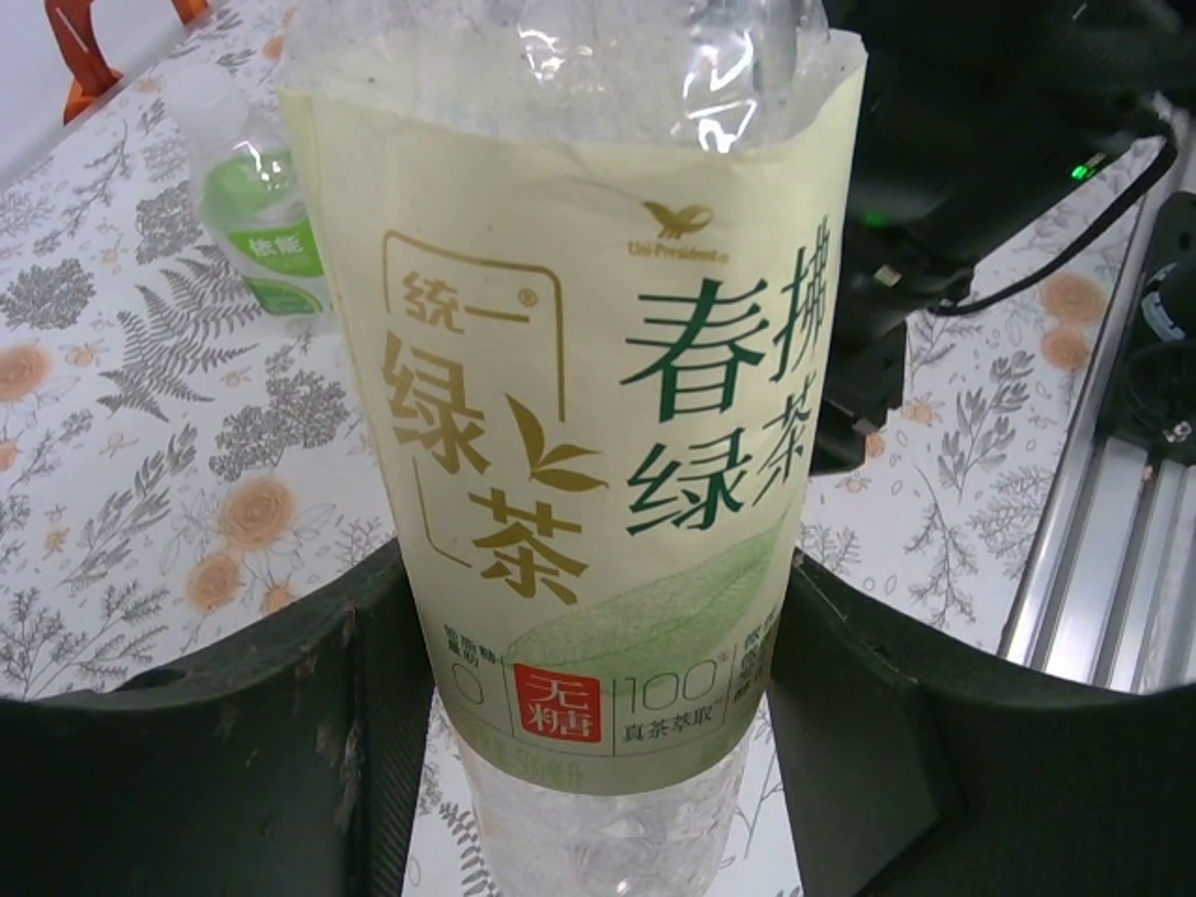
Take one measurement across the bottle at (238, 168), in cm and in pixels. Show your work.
Actual size ≈ 13.8 cm
Opposite edges: (208, 65), (282, 314)
Apparent size = sqrt((282 - 208)^2 + (314 - 65)^2) = 260 px
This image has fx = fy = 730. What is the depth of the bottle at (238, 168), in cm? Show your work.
Depth = focal length * actual size / apparent size = 730 * 13.8 / 260 = 38.7 cm
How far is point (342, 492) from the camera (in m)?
0.411
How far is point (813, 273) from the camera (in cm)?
7.3
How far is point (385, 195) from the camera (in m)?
0.066
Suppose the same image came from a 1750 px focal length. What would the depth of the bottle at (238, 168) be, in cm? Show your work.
Depth = focal length * actual size / apparent size = 1750 * 13.8 / 260 = 92.9 cm
